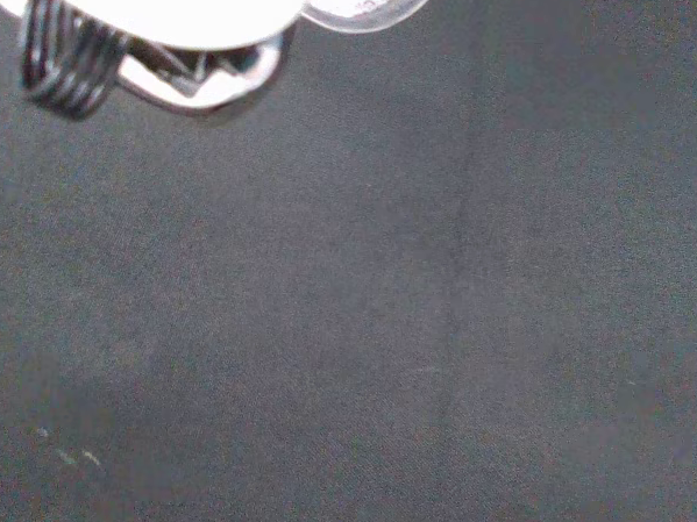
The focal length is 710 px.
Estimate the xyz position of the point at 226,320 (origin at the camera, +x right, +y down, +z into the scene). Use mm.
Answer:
(-39, 19, 230)

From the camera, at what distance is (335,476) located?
0.21 m

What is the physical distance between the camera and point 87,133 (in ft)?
0.83

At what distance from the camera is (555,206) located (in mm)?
292

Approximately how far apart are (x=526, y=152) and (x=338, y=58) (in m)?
0.09

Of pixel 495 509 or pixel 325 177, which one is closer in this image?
pixel 495 509

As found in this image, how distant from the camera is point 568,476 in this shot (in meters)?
0.23

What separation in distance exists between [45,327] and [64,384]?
0.063 feet

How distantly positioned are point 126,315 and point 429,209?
119 mm

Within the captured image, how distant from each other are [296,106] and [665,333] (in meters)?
0.17

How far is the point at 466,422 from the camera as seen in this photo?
0.23 meters

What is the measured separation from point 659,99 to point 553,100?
2.38 inches

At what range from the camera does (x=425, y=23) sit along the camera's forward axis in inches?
13.10

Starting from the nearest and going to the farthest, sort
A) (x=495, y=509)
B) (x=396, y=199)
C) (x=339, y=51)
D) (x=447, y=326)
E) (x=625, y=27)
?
(x=495, y=509), (x=447, y=326), (x=396, y=199), (x=339, y=51), (x=625, y=27)

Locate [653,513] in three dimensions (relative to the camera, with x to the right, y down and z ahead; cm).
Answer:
(9.9, 8.2, 23.2)

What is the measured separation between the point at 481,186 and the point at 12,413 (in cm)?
18.6

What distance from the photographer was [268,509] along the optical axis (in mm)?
203

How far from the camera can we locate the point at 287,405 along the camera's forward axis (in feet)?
0.72

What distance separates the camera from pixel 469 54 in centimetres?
32.9

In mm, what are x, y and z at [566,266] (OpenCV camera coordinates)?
(85, 2, 277)

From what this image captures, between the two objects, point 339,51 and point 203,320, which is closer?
point 203,320

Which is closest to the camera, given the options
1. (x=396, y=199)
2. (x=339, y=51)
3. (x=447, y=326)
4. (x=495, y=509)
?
(x=495, y=509)

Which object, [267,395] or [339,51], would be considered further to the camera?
[339,51]
